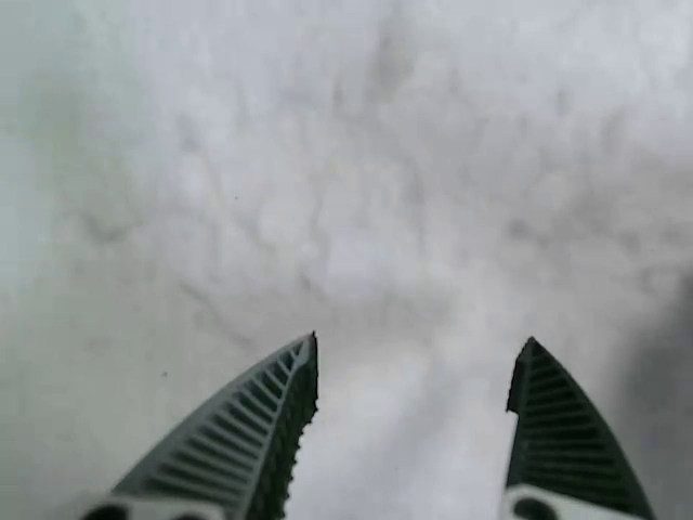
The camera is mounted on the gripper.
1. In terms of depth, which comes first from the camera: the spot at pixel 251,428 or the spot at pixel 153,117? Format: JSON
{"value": "spot at pixel 251,428"}
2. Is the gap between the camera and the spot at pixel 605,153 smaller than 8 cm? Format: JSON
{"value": false}
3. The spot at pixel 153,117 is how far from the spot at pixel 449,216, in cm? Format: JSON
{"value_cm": 8.8}
